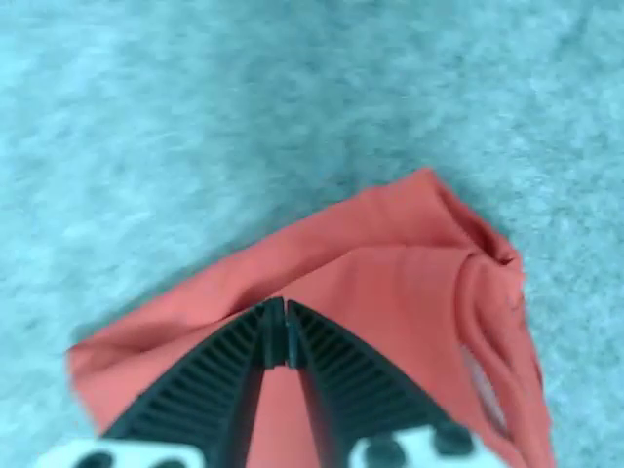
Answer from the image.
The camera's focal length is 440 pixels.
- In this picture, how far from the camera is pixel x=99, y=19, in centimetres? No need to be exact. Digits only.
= 16
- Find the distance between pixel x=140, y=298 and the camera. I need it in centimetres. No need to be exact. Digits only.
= 18
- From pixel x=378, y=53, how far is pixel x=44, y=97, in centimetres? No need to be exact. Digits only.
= 12
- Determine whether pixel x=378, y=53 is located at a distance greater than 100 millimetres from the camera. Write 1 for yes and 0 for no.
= 1
